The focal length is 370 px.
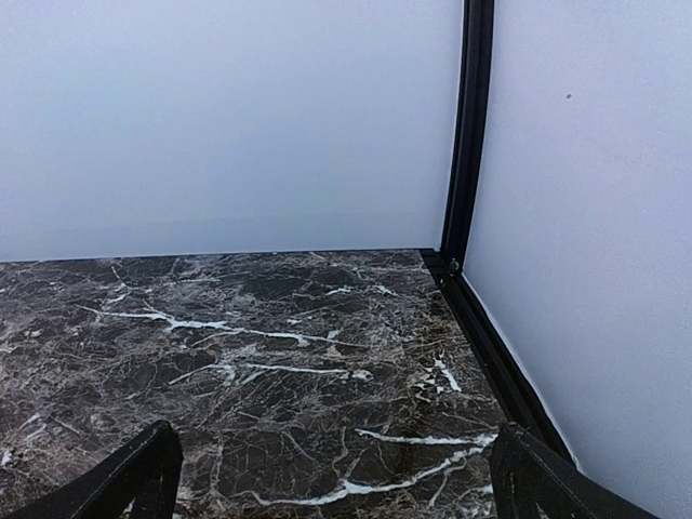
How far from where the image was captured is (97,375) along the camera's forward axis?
0.887ft

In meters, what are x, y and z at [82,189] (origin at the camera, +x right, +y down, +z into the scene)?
(-0.362, -0.101, 0.438)

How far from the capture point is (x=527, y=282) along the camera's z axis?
0.350m

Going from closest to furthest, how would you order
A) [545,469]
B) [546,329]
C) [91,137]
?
[545,469] → [546,329] → [91,137]

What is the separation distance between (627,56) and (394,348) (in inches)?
12.18

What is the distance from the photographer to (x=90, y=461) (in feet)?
0.647

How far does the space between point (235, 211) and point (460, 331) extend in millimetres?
319

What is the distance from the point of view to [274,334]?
336 millimetres

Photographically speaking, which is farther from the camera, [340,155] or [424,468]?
[340,155]

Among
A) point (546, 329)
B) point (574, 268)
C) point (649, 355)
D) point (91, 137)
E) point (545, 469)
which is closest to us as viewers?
point (545, 469)

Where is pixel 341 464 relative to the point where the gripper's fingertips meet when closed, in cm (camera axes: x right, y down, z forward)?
(0.3, 8.2, 12.6)

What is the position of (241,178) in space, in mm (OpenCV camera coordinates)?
(-122, -105, 461)

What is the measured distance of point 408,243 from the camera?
52.7 centimetres

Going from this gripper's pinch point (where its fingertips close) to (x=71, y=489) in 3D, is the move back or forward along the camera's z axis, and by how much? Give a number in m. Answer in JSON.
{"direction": "back", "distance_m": 0.040}

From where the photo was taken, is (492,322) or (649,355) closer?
(649,355)

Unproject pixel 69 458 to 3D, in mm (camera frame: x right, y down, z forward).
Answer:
(-194, 144, 194)

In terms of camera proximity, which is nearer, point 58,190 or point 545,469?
point 545,469

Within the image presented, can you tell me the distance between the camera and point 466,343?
32.5cm

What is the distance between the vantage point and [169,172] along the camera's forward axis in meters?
0.445

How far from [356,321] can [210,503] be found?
213 mm

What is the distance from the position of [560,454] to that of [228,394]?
27.9 centimetres

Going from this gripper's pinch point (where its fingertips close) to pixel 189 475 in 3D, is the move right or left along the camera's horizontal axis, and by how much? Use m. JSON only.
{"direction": "left", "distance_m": 0.097}

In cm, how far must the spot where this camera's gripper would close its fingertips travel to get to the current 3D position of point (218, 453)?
17.1

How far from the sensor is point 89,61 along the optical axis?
0.359m

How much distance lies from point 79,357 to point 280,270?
246 millimetres

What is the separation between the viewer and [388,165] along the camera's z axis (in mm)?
471

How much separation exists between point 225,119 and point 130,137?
13.3cm
